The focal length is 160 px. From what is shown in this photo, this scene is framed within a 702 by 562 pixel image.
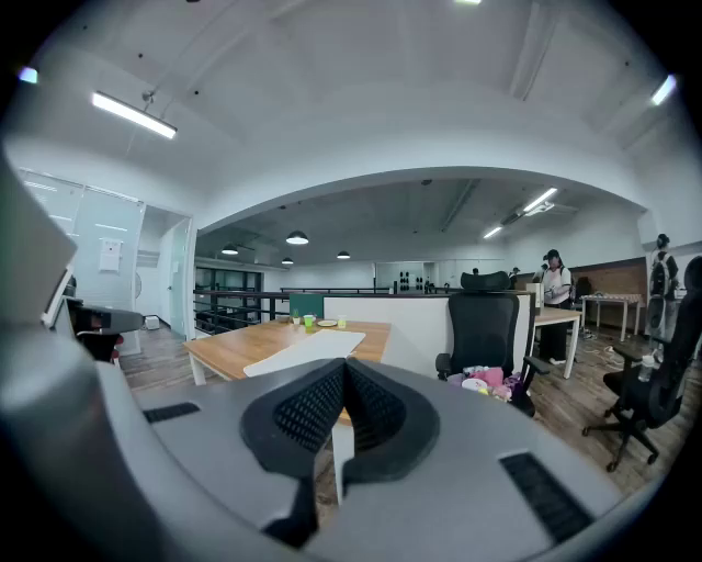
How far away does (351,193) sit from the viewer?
11.928 ft

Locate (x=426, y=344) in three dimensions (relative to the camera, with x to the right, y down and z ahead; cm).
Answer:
(61.9, 53.7, 120.1)

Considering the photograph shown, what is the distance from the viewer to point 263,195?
6.362 feet

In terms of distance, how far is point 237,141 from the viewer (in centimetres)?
198.7

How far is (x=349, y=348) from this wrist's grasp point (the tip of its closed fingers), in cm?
74.9

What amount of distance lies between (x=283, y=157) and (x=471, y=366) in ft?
9.773

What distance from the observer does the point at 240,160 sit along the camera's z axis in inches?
86.34

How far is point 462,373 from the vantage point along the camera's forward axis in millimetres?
923

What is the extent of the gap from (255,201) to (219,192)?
47.74 inches

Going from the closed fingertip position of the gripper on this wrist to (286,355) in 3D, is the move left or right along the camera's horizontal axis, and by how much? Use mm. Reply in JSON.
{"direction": "left", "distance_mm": 279}

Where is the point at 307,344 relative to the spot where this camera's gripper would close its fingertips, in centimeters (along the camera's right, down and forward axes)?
(-21.8, 31.2, 74.4)

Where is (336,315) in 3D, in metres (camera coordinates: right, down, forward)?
(-0.113, 0.342, 1.446)

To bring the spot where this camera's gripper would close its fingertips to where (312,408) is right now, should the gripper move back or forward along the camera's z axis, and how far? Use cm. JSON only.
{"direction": "back", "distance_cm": 3.5}

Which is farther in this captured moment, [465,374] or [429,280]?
[429,280]

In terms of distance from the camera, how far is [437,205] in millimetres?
3949

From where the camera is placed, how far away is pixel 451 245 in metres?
5.161

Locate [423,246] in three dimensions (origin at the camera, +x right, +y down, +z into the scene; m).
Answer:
(2.599, -1.068, 5.382)

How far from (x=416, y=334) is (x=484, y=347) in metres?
0.515

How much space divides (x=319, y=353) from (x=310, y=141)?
233.5 centimetres

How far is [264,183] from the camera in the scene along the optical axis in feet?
6.393

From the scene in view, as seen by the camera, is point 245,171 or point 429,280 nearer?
point 245,171

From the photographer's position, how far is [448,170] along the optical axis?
4.243 feet

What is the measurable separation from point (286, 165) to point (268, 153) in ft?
1.838

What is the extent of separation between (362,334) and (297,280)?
6.152m

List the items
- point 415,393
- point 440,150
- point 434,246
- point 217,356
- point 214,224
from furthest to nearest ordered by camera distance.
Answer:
point 434,246
point 214,224
point 440,150
point 217,356
point 415,393

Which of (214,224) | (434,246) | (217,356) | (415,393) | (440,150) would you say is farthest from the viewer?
(434,246)
